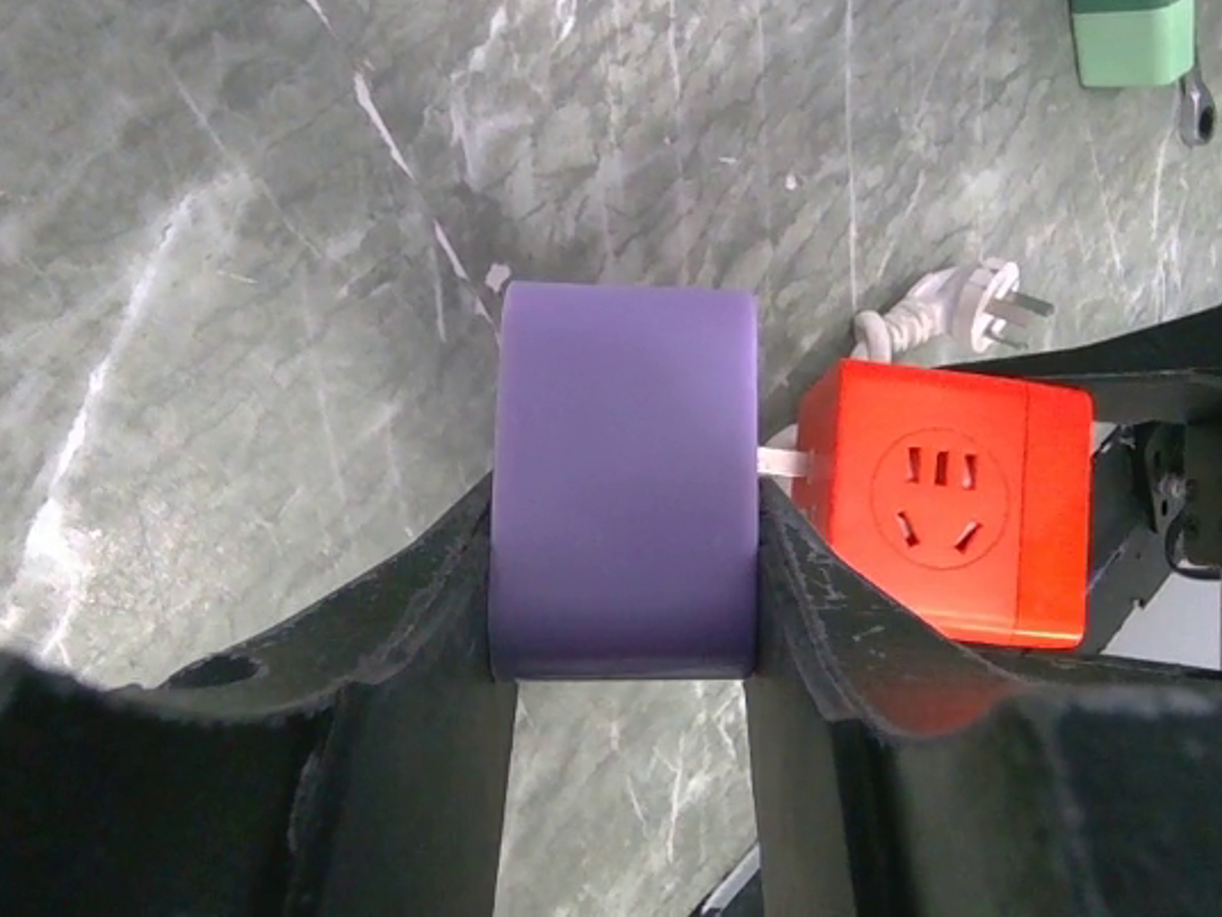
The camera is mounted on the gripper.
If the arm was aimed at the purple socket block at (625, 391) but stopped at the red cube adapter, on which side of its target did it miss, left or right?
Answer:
right
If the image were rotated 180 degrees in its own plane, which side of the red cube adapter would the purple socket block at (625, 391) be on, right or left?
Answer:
right
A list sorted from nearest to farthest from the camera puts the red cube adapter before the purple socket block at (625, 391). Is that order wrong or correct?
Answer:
wrong
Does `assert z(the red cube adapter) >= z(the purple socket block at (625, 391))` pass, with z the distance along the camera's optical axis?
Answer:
yes
